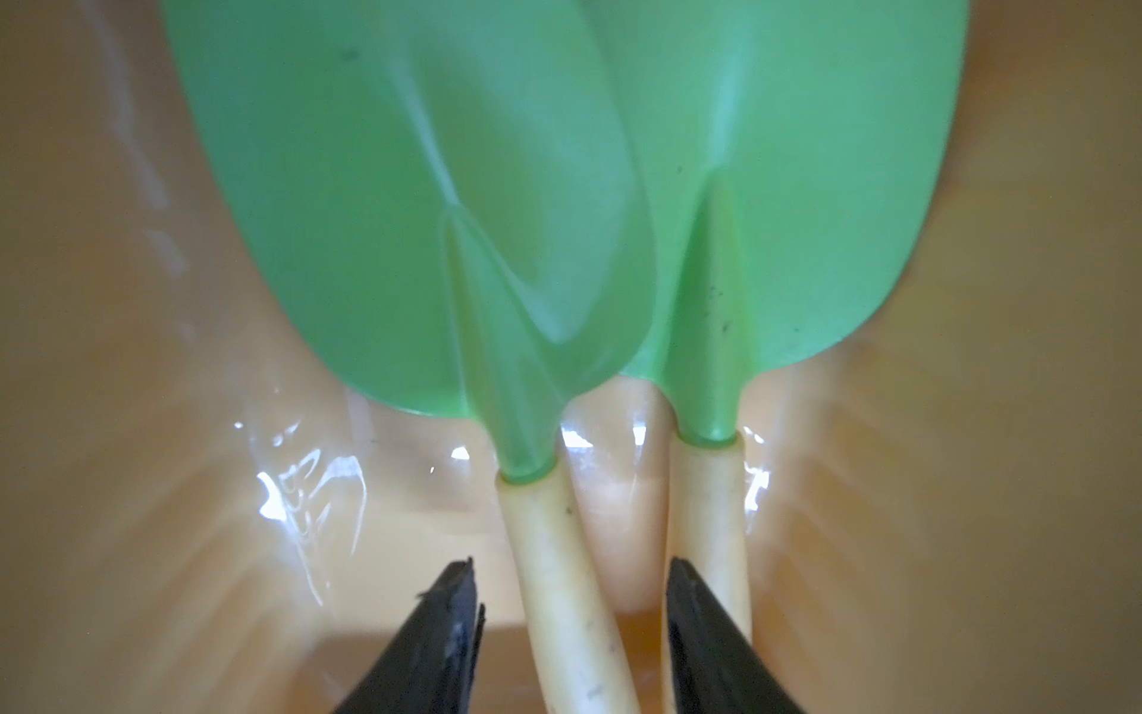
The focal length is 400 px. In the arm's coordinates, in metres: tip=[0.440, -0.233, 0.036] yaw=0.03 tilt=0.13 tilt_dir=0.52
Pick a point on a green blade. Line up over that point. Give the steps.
Green blade: pixel (787, 105)
Spot straight below the gripper: (569, 581)
Offset right in the picture ≈ 0.038 m
Offset up in the picture ≈ 0.093 m
Picture right, in the arm's axes = (cos(yaw), sin(yaw)) = (cos(0.03), sin(0.03)) = (1.000, 0.030)
Picture up, in the arm's axes = (-sin(yaw), cos(yaw)) = (-0.030, 1.000)
Move = offset right × picture right + offset up × picture up = 0.038 × (1.000, 0.030) + 0.093 × (-0.030, 1.000) = (0.035, 0.094) m
Goal = tip + move = (0.440, -0.233) + (0.035, 0.094) = (0.475, -0.139) m
Distance to move = √(0.035² + 0.094²) = 0.100 m
Lined up before moving (within 0.02 m)? 0.100 ≥ 0.02, so no
